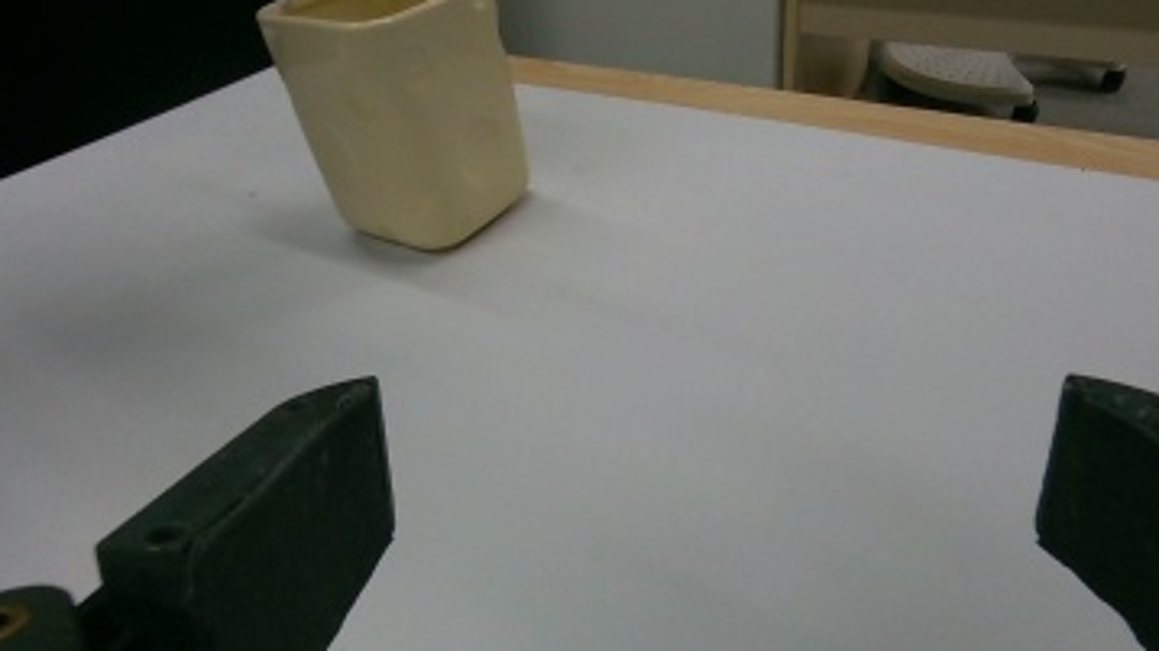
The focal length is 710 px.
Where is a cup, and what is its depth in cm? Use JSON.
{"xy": [380, 40], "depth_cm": 27.3}
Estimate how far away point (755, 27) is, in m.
1.422
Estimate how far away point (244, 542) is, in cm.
6.3
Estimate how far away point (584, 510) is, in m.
0.223
